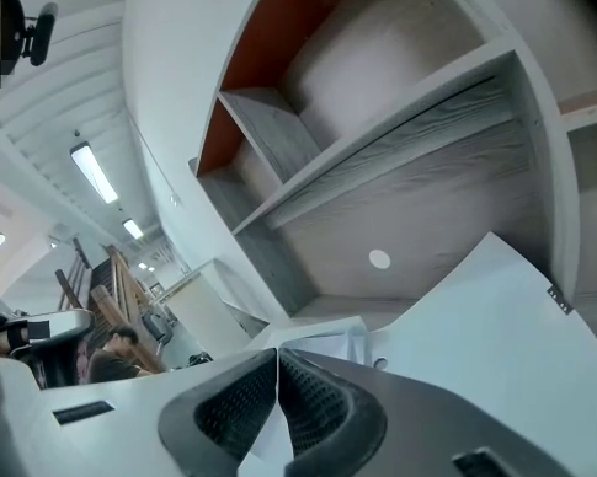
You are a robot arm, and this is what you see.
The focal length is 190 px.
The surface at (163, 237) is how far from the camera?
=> ~3433 millimeters
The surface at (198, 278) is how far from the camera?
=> ~997 millimeters
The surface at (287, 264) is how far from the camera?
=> ~615 millimeters
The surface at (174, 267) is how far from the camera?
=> ~3462 millimeters
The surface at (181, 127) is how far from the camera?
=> ~685 millimeters
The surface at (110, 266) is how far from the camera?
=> ~2354 millimeters
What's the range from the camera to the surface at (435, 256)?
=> ~302 millimeters
